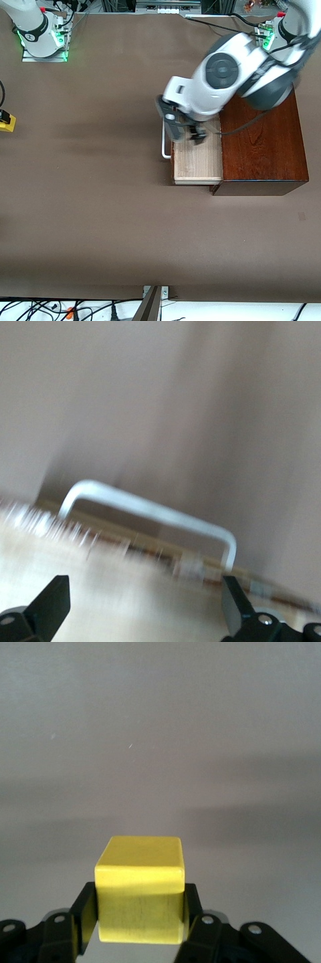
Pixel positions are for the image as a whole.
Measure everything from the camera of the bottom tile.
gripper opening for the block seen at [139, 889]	49 mm
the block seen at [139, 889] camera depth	140 mm
